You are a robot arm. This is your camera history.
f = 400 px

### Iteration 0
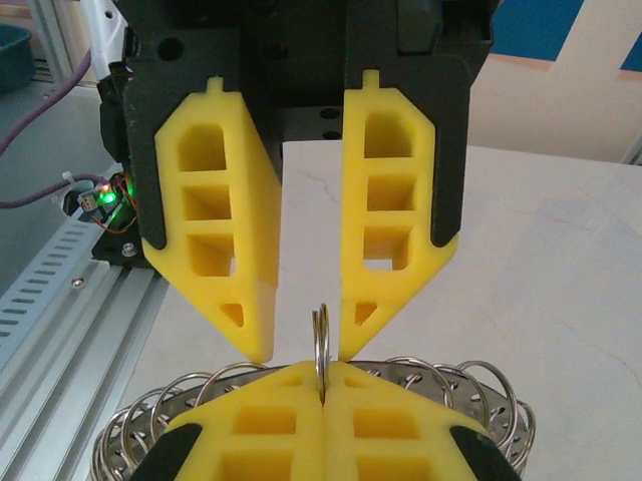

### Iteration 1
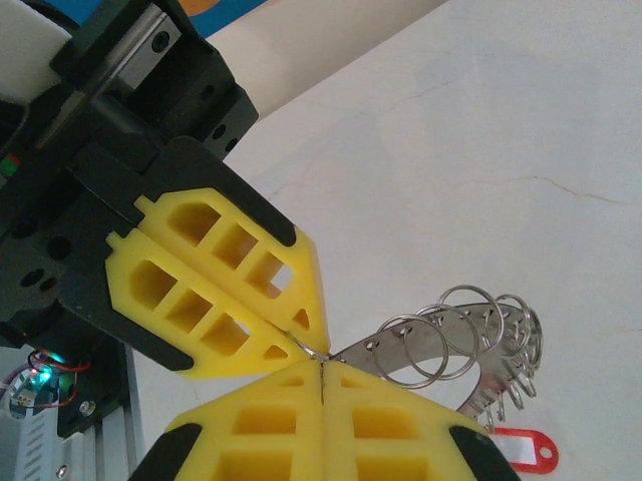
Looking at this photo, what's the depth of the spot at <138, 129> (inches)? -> 4 inches.
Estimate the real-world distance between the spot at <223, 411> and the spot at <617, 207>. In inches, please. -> 14 inches.
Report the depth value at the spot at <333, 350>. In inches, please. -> 12 inches.
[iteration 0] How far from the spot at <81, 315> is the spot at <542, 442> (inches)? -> 14 inches.
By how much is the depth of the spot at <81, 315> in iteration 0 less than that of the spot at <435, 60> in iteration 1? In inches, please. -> 9 inches.
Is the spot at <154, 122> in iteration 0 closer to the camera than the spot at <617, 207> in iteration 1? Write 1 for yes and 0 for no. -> 1
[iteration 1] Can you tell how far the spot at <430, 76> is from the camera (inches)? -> 21 inches.
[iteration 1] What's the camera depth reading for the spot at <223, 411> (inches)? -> 3 inches.
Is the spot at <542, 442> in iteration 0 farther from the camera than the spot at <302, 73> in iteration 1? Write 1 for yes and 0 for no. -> 0
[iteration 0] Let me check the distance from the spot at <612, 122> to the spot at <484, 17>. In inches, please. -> 30 inches.
